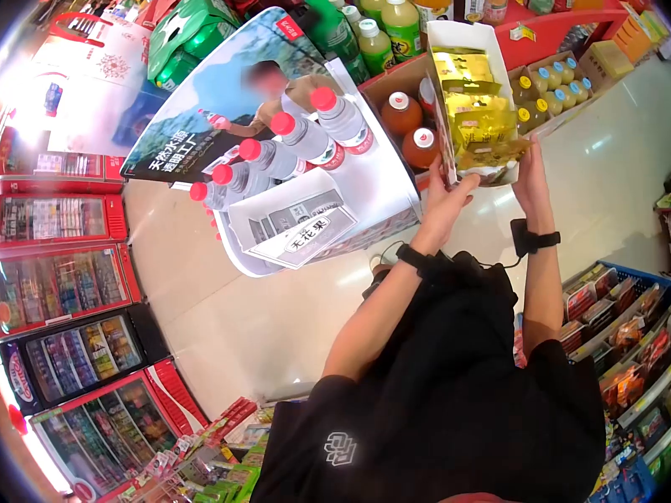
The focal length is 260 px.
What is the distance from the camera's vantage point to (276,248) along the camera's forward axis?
423 mm

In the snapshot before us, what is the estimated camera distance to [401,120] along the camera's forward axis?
453mm

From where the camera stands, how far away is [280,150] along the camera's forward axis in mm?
420

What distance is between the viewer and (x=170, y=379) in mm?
2095

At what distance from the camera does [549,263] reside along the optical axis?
313 millimetres

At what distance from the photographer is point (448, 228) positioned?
1.100ft

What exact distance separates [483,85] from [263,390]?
2.281 m

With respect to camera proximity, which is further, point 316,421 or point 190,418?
point 190,418

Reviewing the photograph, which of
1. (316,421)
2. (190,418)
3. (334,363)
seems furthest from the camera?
(190,418)

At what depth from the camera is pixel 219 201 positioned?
47.1 centimetres

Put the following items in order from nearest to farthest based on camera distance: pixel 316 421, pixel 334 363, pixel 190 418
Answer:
pixel 316 421 < pixel 334 363 < pixel 190 418

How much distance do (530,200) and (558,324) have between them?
8.71 inches

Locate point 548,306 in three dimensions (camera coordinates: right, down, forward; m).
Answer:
(0.342, 0.091, 0.303)

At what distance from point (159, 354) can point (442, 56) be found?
125.58 inches

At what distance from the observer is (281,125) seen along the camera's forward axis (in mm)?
317

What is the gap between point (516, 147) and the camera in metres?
0.274

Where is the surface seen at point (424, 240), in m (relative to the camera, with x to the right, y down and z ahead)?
(0.123, -0.015, 0.343)

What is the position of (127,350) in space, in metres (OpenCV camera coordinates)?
(-2.174, 1.032, 1.864)

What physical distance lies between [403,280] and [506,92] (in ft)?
1.094

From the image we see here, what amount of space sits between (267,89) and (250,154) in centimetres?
10.0

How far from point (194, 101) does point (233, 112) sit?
0.221ft
